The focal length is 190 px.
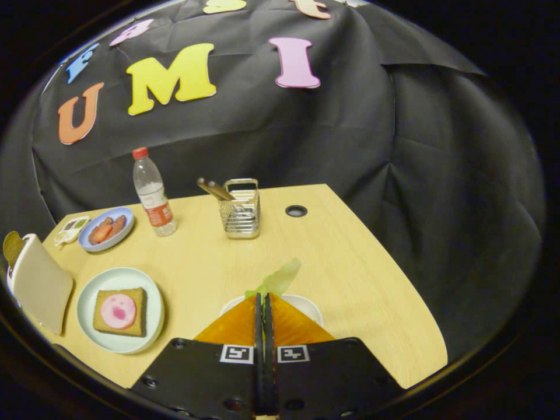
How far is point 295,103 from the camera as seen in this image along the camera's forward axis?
0.595 m

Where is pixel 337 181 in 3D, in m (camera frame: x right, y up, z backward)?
(0.260, 0.146, -0.813)

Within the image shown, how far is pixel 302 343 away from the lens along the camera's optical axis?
2.75 inches

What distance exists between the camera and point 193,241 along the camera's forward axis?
1.262ft

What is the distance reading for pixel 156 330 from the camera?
15.5 centimetres

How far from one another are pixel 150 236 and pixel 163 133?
44.0 cm

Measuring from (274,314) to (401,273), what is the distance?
0.991 feet

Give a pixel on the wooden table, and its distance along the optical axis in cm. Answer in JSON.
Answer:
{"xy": [346, 268], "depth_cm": 31.1}

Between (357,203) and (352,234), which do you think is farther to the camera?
(357,203)

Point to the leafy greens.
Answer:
(280, 279)

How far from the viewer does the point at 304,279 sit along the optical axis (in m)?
0.292

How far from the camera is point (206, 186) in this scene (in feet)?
0.890

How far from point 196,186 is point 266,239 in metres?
0.448

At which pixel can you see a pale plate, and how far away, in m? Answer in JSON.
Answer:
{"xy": [152, 319], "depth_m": 0.176}

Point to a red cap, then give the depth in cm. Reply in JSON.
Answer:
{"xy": [140, 153], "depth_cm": 28.1}

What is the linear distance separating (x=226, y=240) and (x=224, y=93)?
1.874ft

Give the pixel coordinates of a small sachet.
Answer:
(70, 229)

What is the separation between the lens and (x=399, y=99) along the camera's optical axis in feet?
1.693

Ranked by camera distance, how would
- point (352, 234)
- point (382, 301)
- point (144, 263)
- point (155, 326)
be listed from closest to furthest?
point (155, 326) → point (382, 301) → point (144, 263) → point (352, 234)

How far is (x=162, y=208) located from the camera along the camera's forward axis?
0.360 meters

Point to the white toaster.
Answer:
(41, 284)

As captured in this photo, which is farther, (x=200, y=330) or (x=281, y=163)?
(x=281, y=163)

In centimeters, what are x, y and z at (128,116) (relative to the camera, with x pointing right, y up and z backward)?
(-57.2, 42.2, -44.5)
